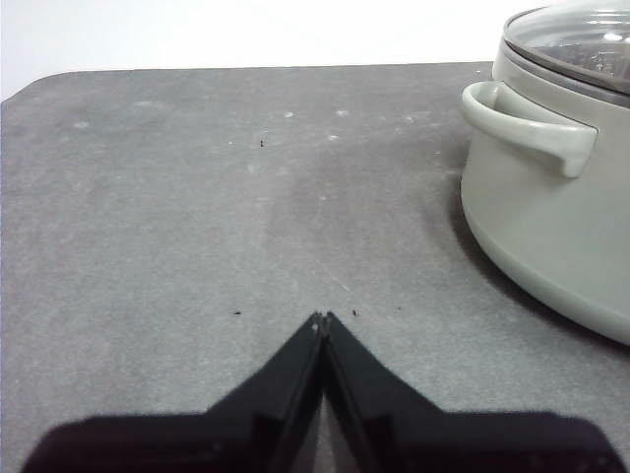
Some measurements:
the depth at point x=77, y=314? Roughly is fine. 27cm.
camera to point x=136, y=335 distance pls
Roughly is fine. 26cm.
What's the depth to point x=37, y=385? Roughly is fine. 23cm.
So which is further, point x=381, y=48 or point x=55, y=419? Point x=381, y=48.
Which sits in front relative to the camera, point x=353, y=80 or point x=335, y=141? Point x=335, y=141.
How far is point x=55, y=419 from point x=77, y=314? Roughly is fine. 7cm.
